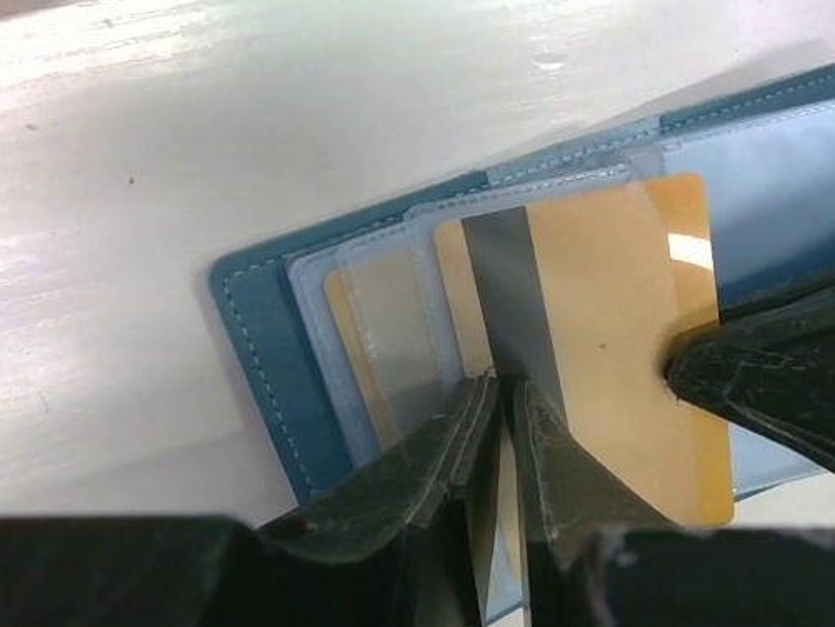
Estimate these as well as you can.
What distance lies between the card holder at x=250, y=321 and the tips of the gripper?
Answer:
About 2.0 in.
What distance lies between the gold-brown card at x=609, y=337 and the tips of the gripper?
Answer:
About 1.0 in.
